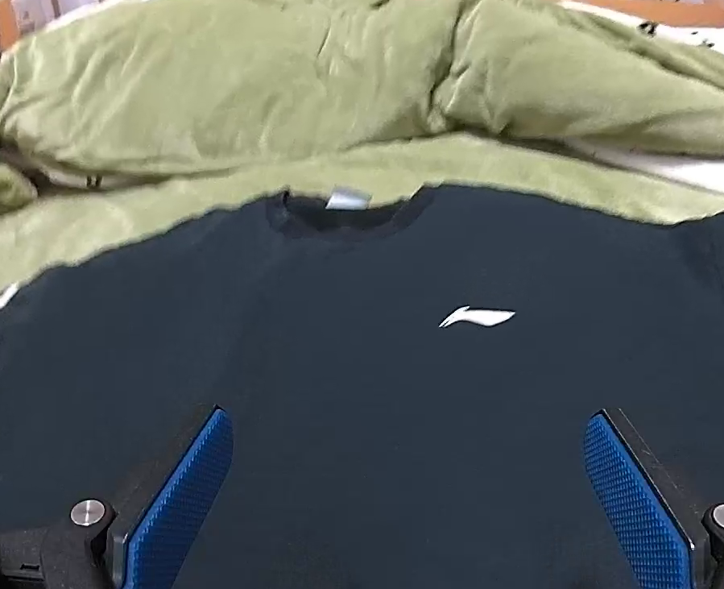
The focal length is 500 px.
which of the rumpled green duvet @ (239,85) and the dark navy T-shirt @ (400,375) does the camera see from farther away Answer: The rumpled green duvet is further.
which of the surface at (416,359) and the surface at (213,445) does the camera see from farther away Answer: The surface at (416,359) is further.
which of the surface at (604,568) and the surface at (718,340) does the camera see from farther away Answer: The surface at (718,340) is further.
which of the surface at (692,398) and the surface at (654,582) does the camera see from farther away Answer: The surface at (692,398) is further.
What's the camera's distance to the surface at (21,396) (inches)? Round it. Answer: Approximately 12 in.
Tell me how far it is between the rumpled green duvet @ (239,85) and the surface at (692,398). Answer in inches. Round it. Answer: I get 23 in.
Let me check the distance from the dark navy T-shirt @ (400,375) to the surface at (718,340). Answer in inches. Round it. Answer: Close to 8 in.
